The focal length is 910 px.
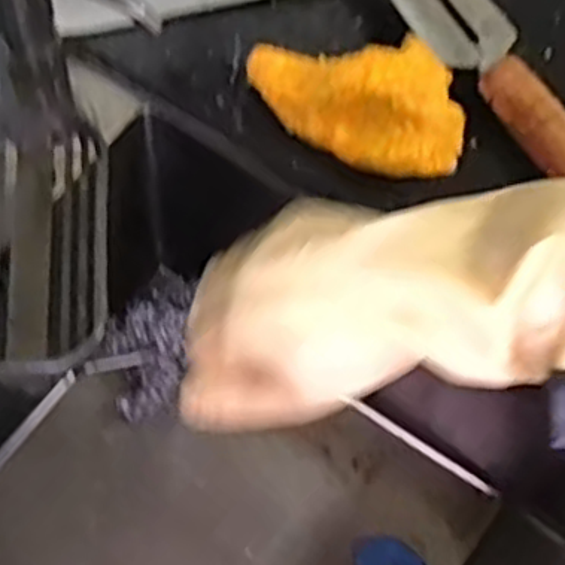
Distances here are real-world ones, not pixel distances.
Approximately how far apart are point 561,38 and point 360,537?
0.374m

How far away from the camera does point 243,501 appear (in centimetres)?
67.9

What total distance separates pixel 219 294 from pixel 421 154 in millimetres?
187

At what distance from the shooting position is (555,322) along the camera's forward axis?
1.193ft

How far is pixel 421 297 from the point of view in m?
0.366

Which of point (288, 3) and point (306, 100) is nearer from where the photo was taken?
point (306, 100)

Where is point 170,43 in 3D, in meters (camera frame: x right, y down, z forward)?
(-0.074, -0.157, 0.594)

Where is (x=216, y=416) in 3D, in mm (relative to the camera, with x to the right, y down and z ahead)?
(-31, 64, 430)

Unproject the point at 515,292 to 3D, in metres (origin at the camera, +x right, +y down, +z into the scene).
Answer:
(0.086, 0.004, 0.350)

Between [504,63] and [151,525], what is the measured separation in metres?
0.402

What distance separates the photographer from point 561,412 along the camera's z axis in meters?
0.356

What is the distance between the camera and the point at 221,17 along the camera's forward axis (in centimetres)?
60.6

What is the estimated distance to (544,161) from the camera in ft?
1.793

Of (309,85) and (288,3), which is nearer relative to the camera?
(309,85)

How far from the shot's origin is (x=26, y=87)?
518mm

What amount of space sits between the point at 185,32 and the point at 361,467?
0.342 metres

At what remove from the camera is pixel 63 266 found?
1.584ft

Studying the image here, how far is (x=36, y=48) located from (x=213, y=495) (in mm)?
354

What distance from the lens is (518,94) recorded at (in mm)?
555

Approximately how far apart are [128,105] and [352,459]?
0.311 m
